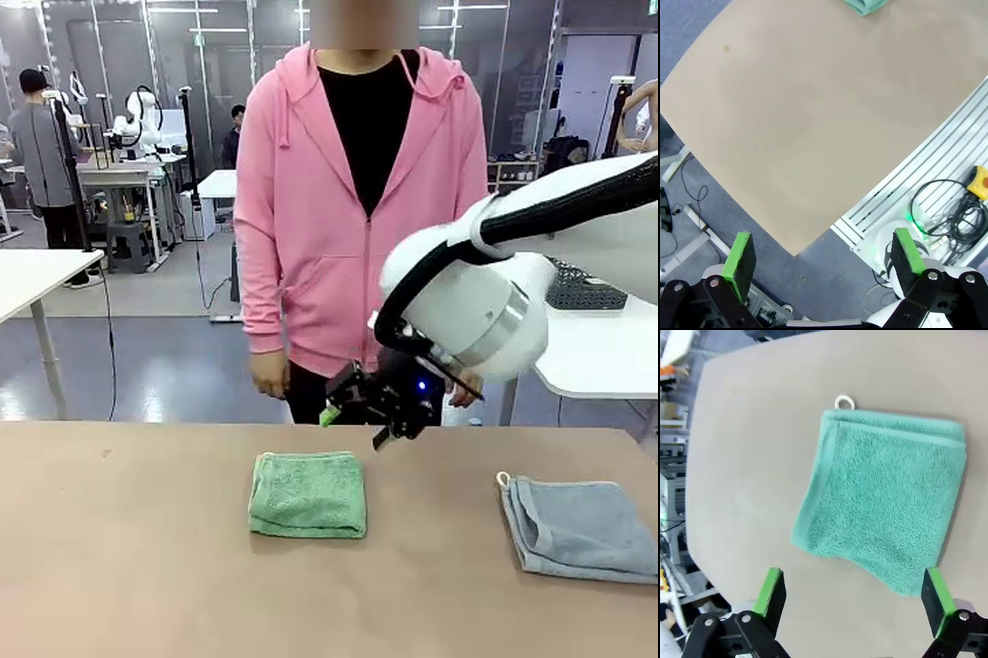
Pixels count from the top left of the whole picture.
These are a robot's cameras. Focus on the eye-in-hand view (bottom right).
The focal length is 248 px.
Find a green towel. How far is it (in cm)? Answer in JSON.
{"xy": [883, 498], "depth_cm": 27.0}
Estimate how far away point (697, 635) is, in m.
0.071
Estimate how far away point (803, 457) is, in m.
0.339
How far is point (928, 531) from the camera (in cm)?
24.8
